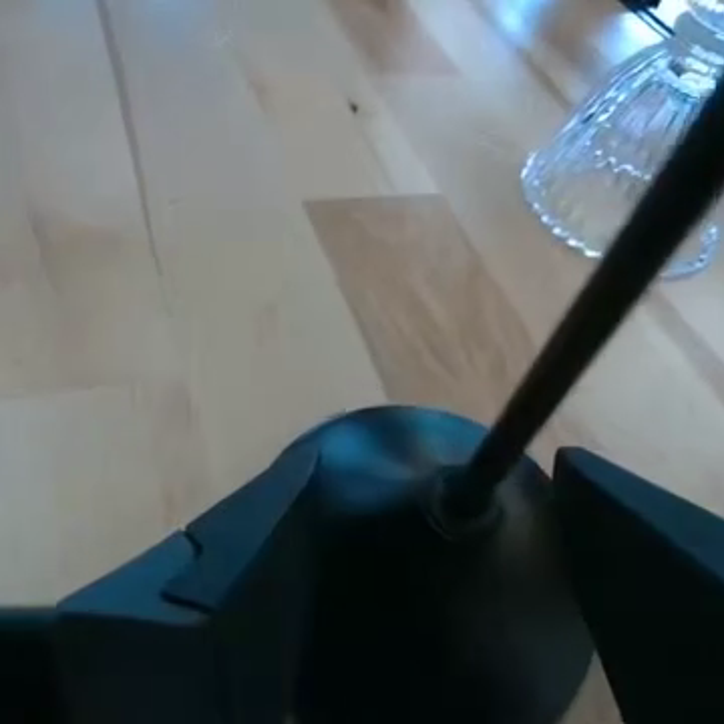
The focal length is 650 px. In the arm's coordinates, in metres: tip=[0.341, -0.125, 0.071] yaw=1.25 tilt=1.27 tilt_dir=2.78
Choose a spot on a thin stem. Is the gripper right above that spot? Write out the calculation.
Thin stem: at (642, 222)
Spot straight below the gripper: (442, 481)
Offset right in the picture ≈ 0.004 m
Offset up in the picture ≈ -0.025 m, after correcting for the viewing angle (in raw pixels, the point is above the landing spot)
Picture right, in the arm's axes = (cos(yaw), sin(yaw)) = (cos(1.25), sin(1.25)) = (0.315, 0.949)
Picture up, in the arm's axes = (-sin(yaw), cos(yaw)) = (-0.949, 0.315)
Move = offset right × picture right + offset up × picture up = 0.004 × (0.315, 0.949) + (-0.025) × (-0.949, 0.315) = (0.025, -0.004) m
Target = tip + move = (0.341, -0.125) + (0.025, -0.004) = (0.366, -0.129) m
Length of the move = √(0.025² + (-0.004)²) = 0.025 m
Lined up (within 0.02 m)? 0.025 ≥ 0.02, so no
